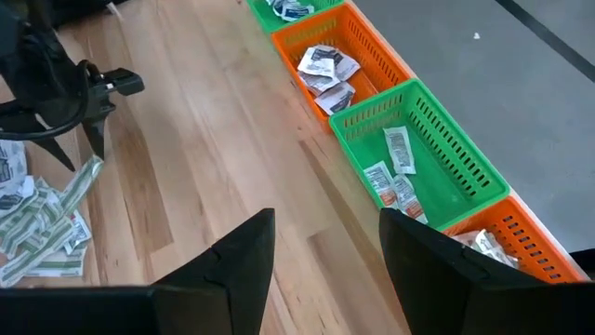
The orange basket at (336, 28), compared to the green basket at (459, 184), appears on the left side in the image.
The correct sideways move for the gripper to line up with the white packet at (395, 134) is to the right.
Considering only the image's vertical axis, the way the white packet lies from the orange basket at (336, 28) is down.
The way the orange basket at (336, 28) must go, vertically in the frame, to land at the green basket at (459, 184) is down.
